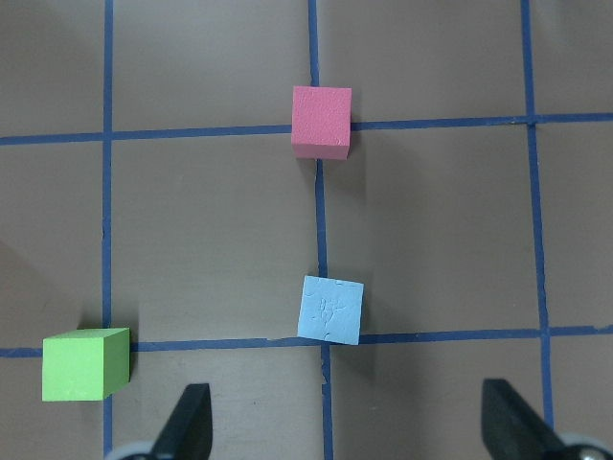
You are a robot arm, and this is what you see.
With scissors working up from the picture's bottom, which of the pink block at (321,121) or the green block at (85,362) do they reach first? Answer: the green block
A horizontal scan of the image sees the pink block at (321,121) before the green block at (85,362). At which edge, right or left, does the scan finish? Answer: left
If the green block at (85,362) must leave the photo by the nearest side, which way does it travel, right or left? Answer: left
